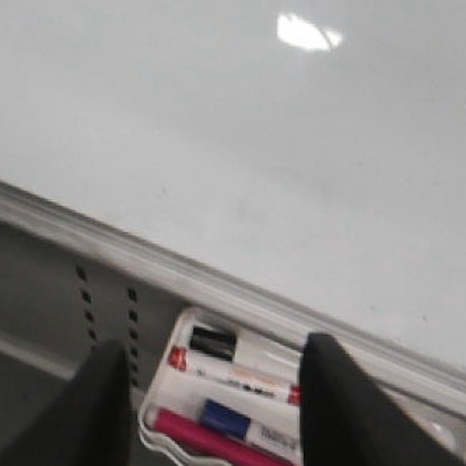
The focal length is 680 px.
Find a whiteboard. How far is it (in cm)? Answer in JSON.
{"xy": [227, 69], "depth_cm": 28.9}
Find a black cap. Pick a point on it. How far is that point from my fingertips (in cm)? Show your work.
Where the fingertips would meet: at (226, 386), depth ≈ 11.7 cm
Black cap: at (219, 344), depth ≈ 46.2 cm
Forward = object depth − fingertip depth = 46.2 − 11.7 = 34.5 cm
Right of the fingertips ≈ -0.3 cm
Down from the fingertips ≈ 6.5 cm
Straight-line distance = √(forward² + right² + down²) = √(34.5² + (-0.3)² + 6.5²) = 35.1 cm
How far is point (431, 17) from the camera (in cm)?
26.6
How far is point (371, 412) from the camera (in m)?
0.088
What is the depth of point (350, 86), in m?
0.280
